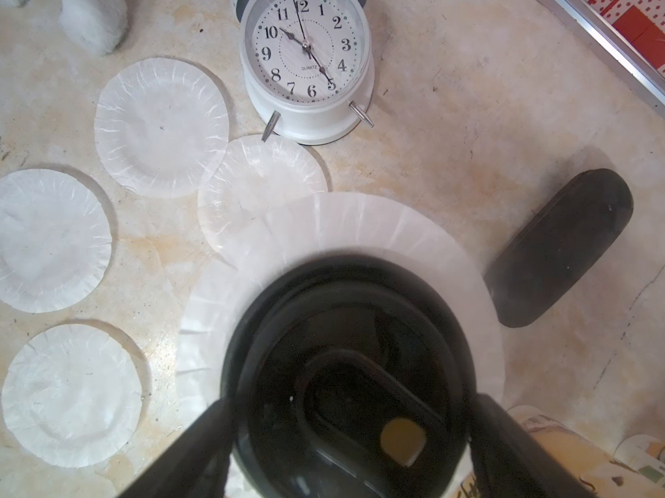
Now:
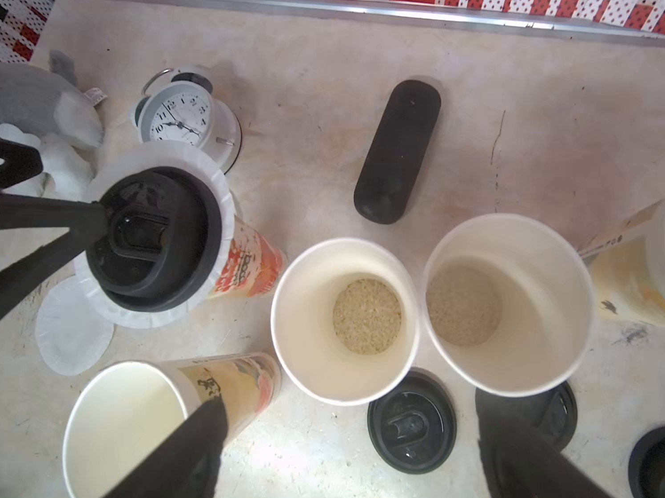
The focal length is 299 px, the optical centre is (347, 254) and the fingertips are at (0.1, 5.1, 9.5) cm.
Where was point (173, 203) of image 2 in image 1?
[432, 382]
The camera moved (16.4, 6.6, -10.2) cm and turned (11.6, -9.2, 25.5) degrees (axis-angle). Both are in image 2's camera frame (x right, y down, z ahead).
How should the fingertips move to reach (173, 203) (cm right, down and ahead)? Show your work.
In image 1: (432, 382)
Lens distortion: small
With the camera's turn undone = (432, 382) rotated by (-11.6, 9.2, -25.5) degrees = (570, 401)
Parallax in x = 570 - 173 = 397 px
Pixels from centre = 570 - 347 = 223 px
Depth = (focal length * move right - pixels from centre * move ahead) / parallax = (299 * 16.4 - 223 * (-10.2)) / 397 = (4903.6 - (-2274.6)) / 397 = 7178.2 / 397 = 18.1 cm
Right of the camera ≈ -10.6 cm
Down from the camera ≈ -2.9 cm
From the fingertips = (right, down, depth) - fingertips = (-10.6, -2.9, 18.1) - (0.1, 5.1, 9.5) = (-10.7, -8.0, 8.6) cm
Between the fingers? no
